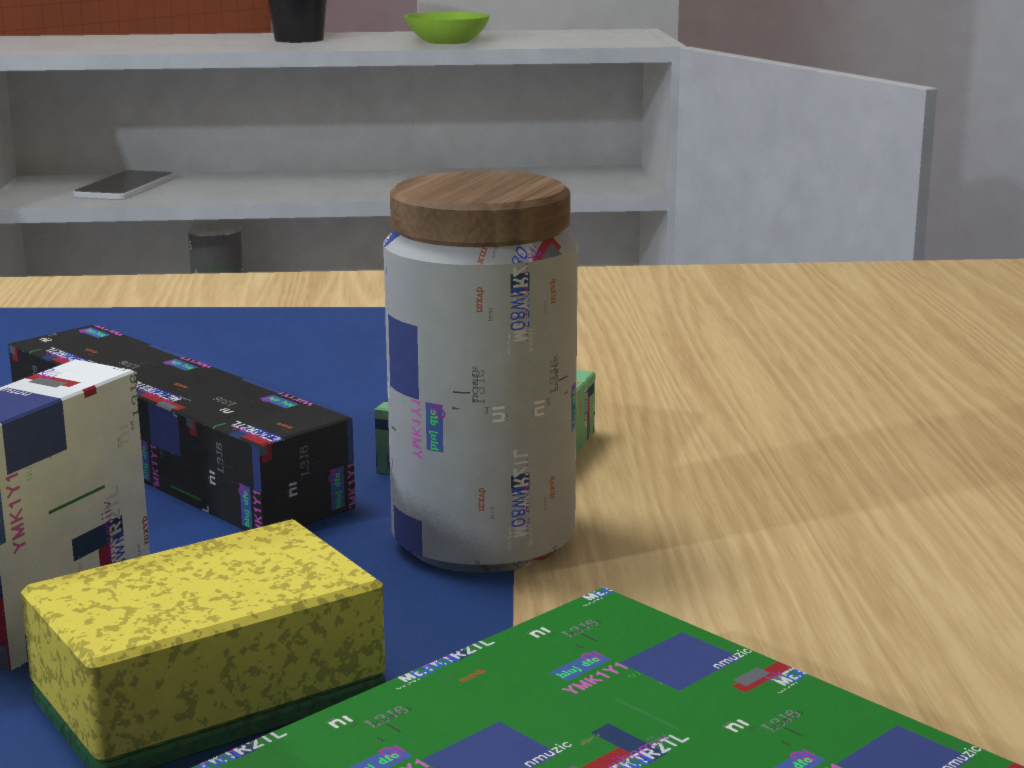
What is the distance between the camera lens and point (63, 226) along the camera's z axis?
2085 millimetres

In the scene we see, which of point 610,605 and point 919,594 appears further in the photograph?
point 919,594

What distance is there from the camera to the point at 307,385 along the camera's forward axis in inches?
30.90

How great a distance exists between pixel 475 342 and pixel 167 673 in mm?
160

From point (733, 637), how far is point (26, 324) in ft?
1.682

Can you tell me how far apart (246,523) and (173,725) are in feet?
0.539

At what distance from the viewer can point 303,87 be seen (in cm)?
205.3

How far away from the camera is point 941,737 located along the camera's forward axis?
420 mm

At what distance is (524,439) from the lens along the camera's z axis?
559 millimetres

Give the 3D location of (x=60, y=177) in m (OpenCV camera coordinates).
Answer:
(-0.580, -0.265, 2.048)

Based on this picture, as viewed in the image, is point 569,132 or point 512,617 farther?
point 569,132

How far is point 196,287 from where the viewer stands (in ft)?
3.173

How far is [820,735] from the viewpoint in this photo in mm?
421

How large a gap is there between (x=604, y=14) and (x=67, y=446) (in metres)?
1.793

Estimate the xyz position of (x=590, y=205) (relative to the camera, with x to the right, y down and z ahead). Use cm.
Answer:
(9.4, -21.5, 191.7)

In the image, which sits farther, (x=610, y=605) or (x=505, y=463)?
(x=505, y=463)

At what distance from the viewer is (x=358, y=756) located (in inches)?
16.23
